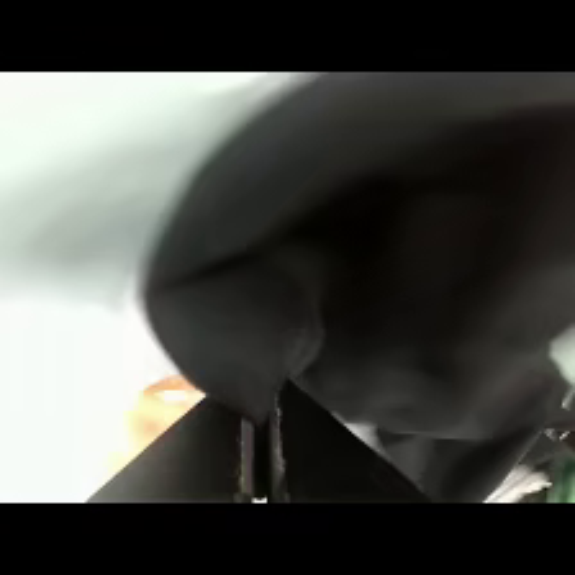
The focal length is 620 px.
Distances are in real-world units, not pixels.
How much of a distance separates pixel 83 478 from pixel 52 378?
0.149 feet

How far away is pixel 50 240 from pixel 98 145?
2.9cm

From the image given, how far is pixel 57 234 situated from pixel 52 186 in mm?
14

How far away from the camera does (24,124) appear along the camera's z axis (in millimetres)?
147

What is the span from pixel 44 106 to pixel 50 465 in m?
0.115

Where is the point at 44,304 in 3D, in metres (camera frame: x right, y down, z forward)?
(-0.063, 0.002, 0.175)

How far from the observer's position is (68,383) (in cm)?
19.3

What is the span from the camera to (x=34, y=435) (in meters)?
0.192

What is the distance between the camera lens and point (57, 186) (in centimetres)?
16.0

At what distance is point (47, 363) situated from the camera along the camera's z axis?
0.184 m

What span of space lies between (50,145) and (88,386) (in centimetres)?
8.0

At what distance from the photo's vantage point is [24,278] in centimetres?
16.7

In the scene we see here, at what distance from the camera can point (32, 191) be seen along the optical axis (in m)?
0.156

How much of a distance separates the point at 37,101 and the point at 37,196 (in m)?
0.024

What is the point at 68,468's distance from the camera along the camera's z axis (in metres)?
0.206

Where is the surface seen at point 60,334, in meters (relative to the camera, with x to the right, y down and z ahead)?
(-0.062, 0.011, 0.183)

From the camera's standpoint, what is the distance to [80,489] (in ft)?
0.700

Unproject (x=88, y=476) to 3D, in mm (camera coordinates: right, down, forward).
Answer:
(-62, 62, 214)
